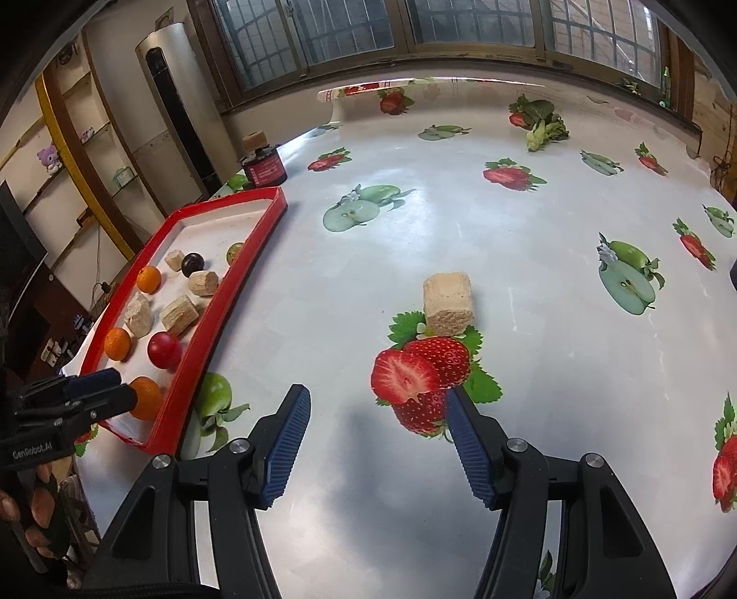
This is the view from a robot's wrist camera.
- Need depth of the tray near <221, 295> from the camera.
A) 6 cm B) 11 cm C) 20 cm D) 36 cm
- C)
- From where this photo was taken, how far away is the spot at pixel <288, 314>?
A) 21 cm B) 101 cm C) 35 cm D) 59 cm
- A)
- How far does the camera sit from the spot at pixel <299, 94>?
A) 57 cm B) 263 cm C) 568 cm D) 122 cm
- D)
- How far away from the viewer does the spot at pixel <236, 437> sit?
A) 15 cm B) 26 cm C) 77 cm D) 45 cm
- A)
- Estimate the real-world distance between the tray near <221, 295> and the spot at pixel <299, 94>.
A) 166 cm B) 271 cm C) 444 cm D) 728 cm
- A)
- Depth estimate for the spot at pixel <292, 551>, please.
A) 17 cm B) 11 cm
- B)
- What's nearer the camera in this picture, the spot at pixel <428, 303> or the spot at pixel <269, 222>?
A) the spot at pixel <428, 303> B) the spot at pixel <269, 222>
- A)
